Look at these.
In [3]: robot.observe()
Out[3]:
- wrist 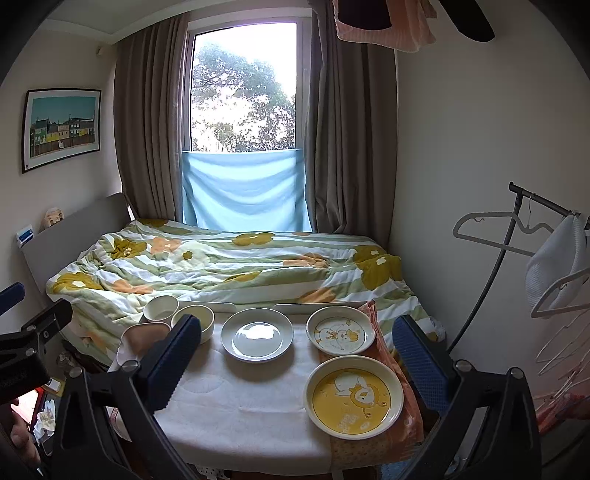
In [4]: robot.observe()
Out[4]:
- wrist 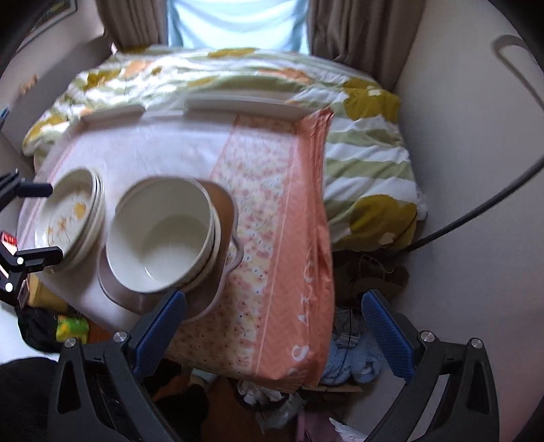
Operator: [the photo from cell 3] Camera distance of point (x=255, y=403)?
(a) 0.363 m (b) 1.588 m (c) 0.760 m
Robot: a
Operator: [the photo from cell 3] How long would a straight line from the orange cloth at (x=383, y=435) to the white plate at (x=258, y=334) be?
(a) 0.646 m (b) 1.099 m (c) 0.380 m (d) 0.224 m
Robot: c
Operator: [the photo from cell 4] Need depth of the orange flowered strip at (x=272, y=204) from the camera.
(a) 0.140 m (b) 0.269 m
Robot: b
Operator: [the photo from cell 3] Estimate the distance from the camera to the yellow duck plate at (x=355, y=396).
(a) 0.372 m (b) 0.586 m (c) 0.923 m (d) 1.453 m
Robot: a
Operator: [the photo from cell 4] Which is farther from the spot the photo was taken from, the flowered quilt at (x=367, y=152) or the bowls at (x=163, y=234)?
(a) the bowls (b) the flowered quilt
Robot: b
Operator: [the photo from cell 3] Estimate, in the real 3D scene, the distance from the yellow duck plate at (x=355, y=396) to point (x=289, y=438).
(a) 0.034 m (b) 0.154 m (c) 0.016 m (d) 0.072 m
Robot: b
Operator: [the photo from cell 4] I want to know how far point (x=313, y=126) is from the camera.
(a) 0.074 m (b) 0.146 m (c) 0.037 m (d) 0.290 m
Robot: d
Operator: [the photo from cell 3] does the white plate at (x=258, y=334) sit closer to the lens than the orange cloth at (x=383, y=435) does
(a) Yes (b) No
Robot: b
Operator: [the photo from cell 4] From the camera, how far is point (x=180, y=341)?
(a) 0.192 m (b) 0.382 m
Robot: a
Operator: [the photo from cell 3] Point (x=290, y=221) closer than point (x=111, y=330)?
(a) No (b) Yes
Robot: a
